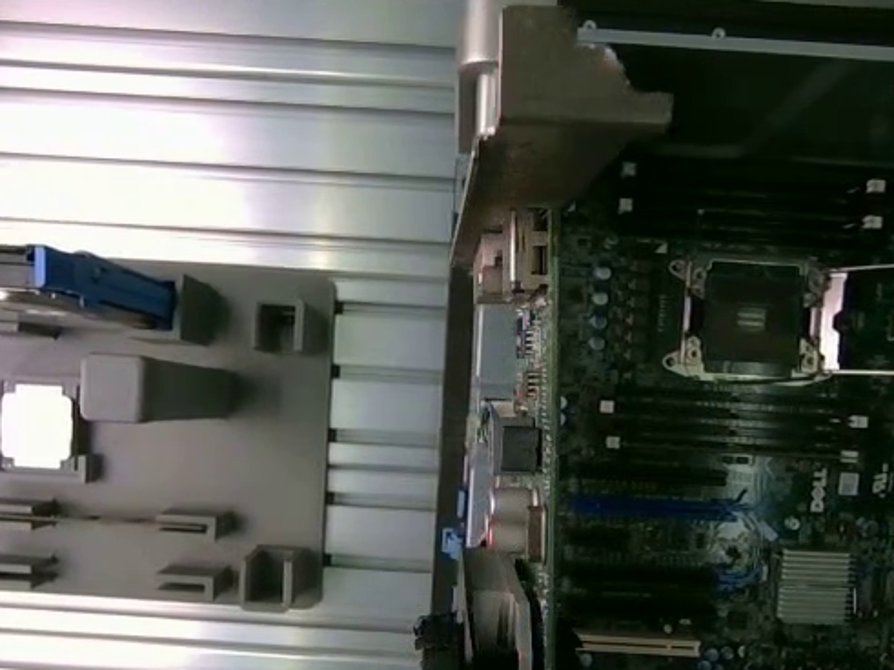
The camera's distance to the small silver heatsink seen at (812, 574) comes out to 17 in.
